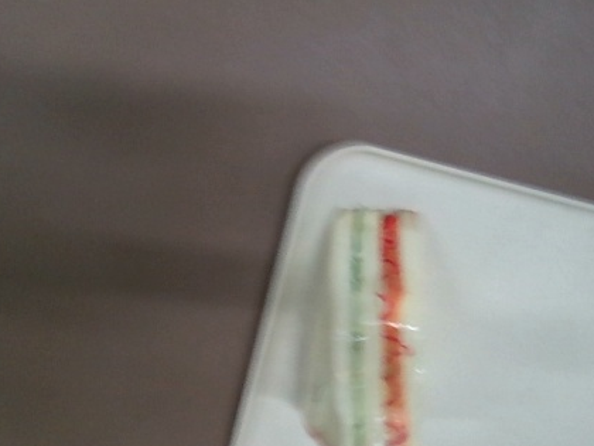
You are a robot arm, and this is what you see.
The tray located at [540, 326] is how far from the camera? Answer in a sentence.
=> The estimated depth of the tray located at [540, 326] from the camera is 34.6 cm.
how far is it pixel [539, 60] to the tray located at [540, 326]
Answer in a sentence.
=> The tray located at [540, 326] lies at a distance from pixel [539, 60] of about 16.2 cm.
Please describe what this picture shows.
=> The picture shows what appears to be a wrapped, layered sandwich with green and red fillings, lying on a white tray with a rounded corner on a brownish-grey surface.
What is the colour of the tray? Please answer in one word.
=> White
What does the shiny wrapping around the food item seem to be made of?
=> The wrapping seems to be made of clear plastic film.
